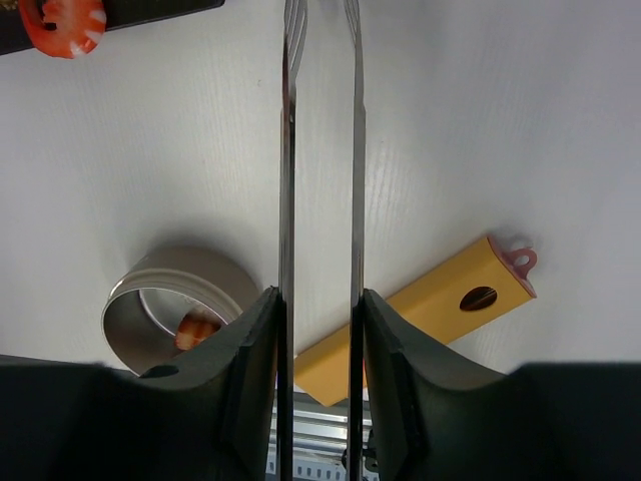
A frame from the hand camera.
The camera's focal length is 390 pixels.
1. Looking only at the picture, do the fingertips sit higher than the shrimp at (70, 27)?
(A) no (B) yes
(A)
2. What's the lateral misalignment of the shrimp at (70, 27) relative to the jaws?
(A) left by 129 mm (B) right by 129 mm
(A)
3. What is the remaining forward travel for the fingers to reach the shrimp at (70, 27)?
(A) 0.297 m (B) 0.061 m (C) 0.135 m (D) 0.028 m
(C)
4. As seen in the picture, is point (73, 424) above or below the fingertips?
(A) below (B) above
(A)
